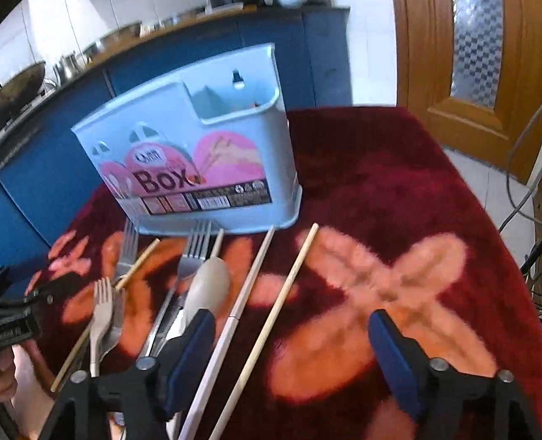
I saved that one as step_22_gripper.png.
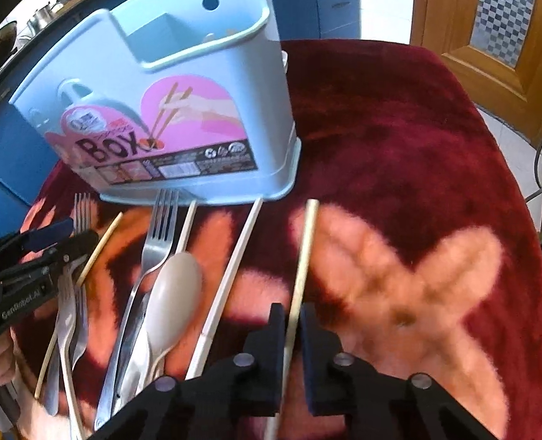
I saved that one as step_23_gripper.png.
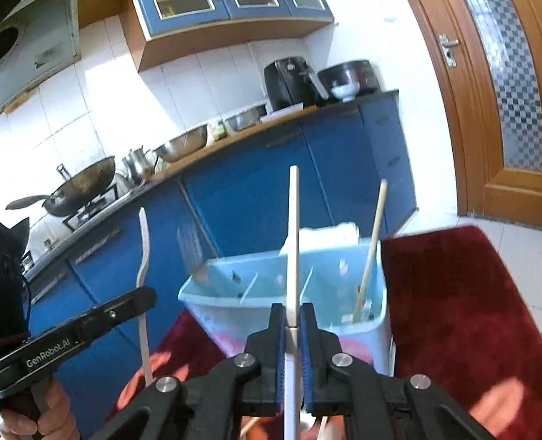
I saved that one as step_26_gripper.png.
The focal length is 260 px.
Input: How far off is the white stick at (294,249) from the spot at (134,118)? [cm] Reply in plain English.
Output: Roughly 119.4 centimeters.
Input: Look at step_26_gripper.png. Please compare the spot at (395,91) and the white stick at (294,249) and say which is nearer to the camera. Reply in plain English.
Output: Pretty sure it's the white stick at (294,249).
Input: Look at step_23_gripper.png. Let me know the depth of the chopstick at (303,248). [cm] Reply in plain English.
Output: Somewhere near 14.0 centimeters.
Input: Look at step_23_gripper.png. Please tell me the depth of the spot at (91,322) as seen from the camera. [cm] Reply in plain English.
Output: 13.9 centimeters from the camera.
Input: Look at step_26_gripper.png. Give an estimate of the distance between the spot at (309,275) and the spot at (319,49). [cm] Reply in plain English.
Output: Somewhere around 173.5 centimeters.
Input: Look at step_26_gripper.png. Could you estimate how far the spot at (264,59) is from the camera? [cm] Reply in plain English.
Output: 133.1 centimeters, roughly.
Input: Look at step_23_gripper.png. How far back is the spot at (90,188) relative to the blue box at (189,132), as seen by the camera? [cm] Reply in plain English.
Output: Roughly 10.4 centimeters.
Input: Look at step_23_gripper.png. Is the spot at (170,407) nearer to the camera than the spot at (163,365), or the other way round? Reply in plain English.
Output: The nearer one is the spot at (170,407).
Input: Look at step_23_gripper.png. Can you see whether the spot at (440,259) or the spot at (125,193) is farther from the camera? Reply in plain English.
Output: The farther one is the spot at (125,193).
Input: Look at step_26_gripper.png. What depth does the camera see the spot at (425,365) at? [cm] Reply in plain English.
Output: Roughly 19.8 centimeters.
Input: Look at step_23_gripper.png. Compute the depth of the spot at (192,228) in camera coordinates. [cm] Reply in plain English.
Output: That's 16.7 centimeters.
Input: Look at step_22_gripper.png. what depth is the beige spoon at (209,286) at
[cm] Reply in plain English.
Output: 16.1 centimeters, roughly.
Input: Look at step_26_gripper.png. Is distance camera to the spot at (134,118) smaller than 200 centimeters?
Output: yes
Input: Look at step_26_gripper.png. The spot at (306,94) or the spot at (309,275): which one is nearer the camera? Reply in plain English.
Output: the spot at (309,275)
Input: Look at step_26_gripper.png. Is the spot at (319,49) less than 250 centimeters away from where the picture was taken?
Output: yes
